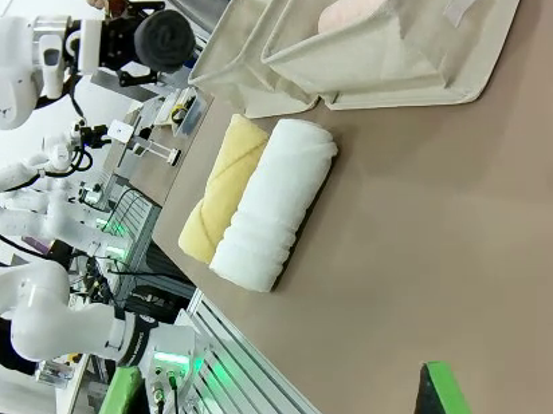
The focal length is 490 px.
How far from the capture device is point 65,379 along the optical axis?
223.6 centimetres

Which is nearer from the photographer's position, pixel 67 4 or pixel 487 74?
pixel 487 74

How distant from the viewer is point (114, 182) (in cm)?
419.8

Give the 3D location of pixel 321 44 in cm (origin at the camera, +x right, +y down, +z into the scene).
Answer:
(4.4, -16.3, 46.8)

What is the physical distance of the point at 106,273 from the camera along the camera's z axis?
2076mm

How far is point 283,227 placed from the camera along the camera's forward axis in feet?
1.826

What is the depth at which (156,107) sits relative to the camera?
9.700ft

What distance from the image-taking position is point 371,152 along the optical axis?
53.1 cm

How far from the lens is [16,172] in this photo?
1.886 m

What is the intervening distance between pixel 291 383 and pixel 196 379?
22.51 inches

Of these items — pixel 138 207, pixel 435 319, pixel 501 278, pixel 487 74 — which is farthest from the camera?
pixel 138 207

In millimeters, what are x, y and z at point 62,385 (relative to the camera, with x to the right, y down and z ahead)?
(-1136, 913, 2264)

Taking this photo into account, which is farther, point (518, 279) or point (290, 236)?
point (290, 236)

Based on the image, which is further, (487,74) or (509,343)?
(487,74)

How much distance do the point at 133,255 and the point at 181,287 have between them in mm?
267

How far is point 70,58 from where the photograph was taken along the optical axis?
63.4cm

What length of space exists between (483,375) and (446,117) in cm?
25.3

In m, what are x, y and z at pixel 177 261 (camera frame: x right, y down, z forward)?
(-0.191, 0.104, 0.921)

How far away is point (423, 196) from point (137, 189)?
241.4 centimetres

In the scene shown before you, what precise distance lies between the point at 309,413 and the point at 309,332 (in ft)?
0.780

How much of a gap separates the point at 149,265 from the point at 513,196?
192.7 cm

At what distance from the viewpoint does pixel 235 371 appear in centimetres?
86.8

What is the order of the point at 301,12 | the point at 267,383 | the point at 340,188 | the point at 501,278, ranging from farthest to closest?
the point at 267,383
the point at 301,12
the point at 340,188
the point at 501,278
